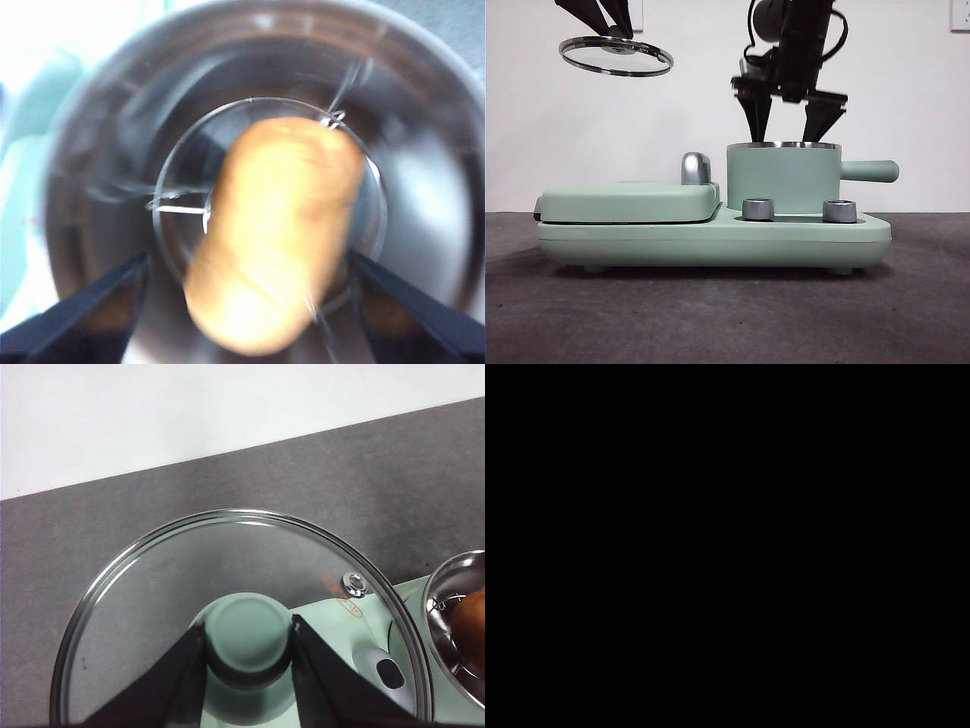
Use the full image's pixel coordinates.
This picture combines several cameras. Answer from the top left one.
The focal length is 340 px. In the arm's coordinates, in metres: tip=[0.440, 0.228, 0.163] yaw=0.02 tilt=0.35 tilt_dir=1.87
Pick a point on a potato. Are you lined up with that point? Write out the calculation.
Potato: at (277, 232)
Where the gripper would land: (251, 262)
Error right in the picture ≈ 0.009 m
Error up in the picture ≈ 0.012 m
Picture right, in the arm's axes = (cos(yaw), sin(yaw)) = (cos(0.02), sin(0.02)) = (1.000, 0.020)
Picture up, in the arm's axes = (-sin(yaw), cos(yaw)) = (-0.020, 1.000)
Move = error right × picture right + error up × picture up = 0.009 × (1.000, 0.020) + 0.012 × (-0.020, 1.000) = (0.009, 0.012) m
Goal = tip + move = (0.440, 0.228) + (0.009, 0.012) = (0.449, 0.240) m
Distance to move = √(0.009² + 0.012²) = 0.015 m
Lined up (within 0.02 m)? 0.015 < 0.02, so yes
